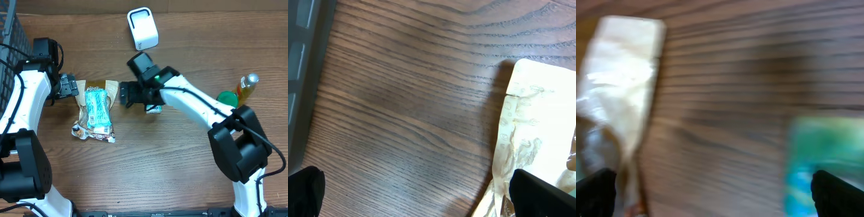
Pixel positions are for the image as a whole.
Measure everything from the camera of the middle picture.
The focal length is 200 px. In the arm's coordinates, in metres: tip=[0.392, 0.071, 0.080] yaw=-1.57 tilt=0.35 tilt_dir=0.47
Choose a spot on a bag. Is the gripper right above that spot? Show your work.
Bag: at (542, 114)
Spot straight below the gripper: (428, 133)
Gap right in the picture ≈ 0.077 m
Gap up in the picture ≈ 0.026 m
Picture right, in the arm's axes = (cos(yaw), sin(yaw)) = (cos(-1.57), sin(-1.57)) = (0.001, -1.000)
Picture up, in the arm's axes = (-sin(yaw), cos(yaw)) = (1.000, 0.001)
Move = gap right × picture right + gap up × picture up = 0.077 × (0.001, -1.000) + 0.026 × (1.000, 0.001) = (0.026, -0.077) m
New position = tip + move = (0.392, 0.071) + (0.026, -0.077) = (0.418, -0.006) m
Distance to move = √(0.026² + (-0.077)²) = 0.081 m
Lined up (within 0.02 m)? 0.081 ≥ 0.02, so no
